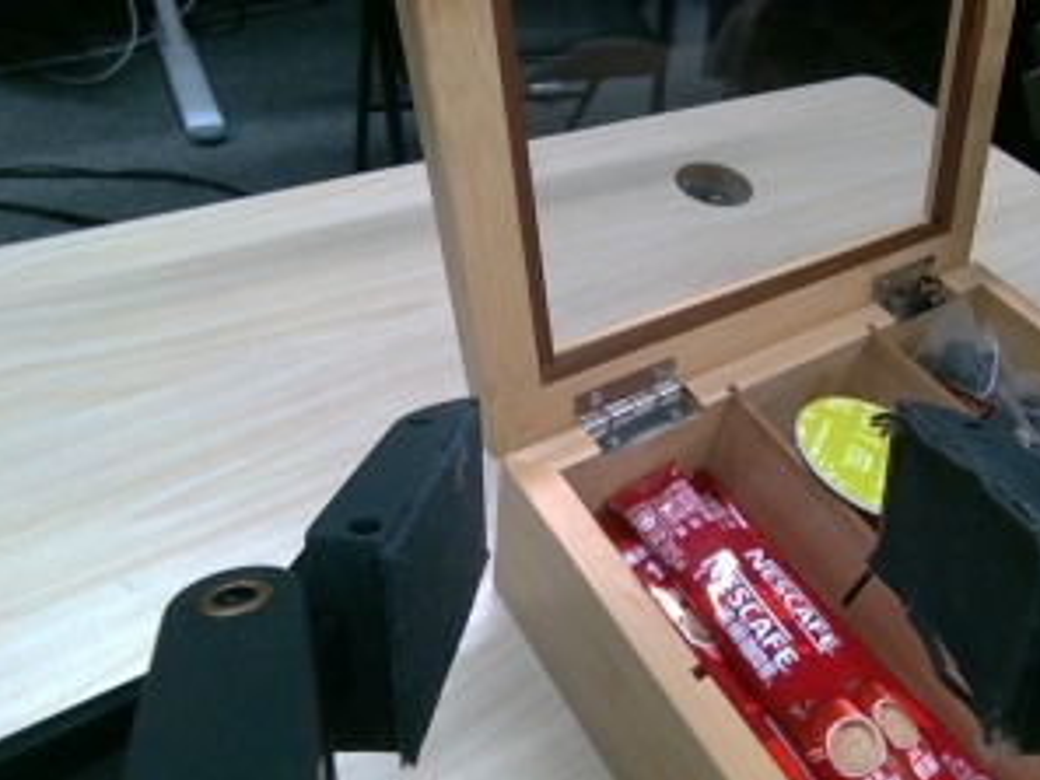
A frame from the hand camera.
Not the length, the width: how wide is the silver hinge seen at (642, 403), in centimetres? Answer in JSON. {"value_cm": 1.8}
